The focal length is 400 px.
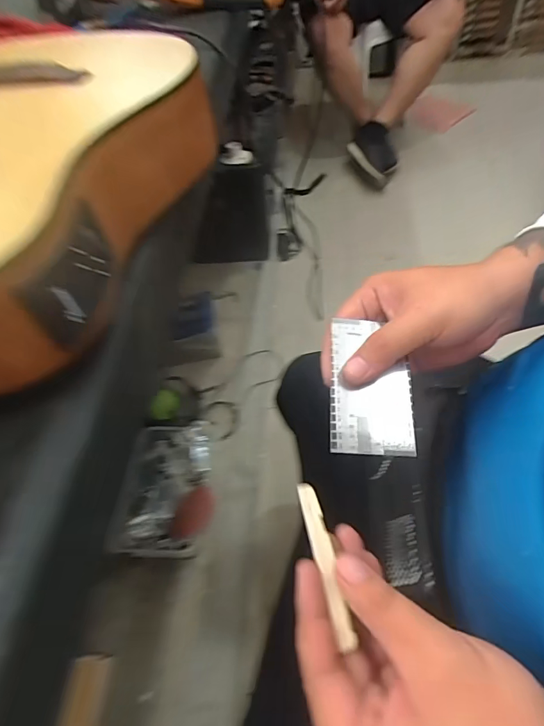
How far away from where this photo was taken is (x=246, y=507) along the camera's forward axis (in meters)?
0.959

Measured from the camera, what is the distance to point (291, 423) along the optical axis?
697 millimetres

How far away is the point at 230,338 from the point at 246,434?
347 mm

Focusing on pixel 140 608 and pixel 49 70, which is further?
pixel 140 608

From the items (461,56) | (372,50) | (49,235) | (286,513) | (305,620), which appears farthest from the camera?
(461,56)

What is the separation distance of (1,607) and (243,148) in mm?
1251

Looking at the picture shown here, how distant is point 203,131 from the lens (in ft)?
1.165

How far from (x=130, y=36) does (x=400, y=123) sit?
1.621 meters

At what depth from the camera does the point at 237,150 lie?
46.08 inches

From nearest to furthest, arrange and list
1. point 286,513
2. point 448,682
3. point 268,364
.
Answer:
point 448,682, point 286,513, point 268,364

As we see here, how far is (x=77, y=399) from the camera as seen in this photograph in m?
0.274

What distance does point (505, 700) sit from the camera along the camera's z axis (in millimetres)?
142

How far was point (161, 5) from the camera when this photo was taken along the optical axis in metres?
0.696

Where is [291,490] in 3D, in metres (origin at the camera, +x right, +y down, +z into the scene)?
(0.051, 0.313, 0.989)

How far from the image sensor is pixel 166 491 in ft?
2.988

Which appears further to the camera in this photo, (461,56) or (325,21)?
(461,56)

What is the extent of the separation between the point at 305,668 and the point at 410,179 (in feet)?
6.152

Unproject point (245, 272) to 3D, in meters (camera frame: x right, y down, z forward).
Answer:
(-0.089, -0.317, 1.414)

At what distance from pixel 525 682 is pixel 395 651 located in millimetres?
51

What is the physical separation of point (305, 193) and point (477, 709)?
1767 mm

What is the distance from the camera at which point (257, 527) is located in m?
0.948

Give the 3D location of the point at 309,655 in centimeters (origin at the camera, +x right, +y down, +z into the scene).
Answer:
(1.6, 12.5, 17.1)
